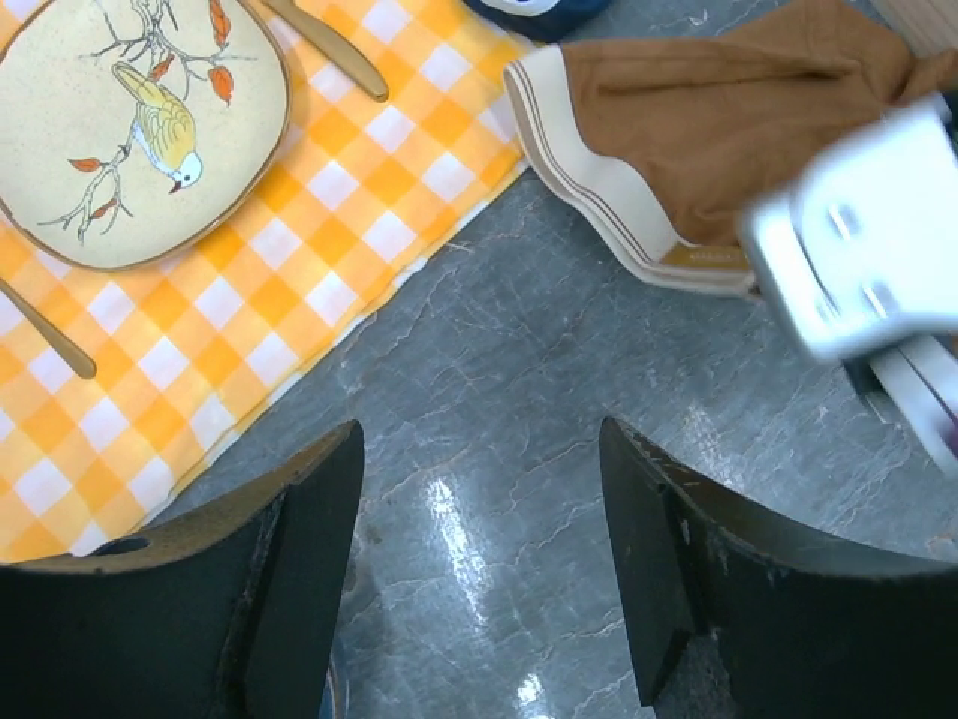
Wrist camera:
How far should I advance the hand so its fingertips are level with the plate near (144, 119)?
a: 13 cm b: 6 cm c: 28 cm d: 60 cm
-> c
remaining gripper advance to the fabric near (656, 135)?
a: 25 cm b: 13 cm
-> a
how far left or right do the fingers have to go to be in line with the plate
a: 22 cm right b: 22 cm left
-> b
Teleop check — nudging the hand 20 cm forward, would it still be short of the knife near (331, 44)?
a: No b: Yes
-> b
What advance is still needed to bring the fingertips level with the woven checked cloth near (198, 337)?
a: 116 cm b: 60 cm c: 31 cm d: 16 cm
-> d
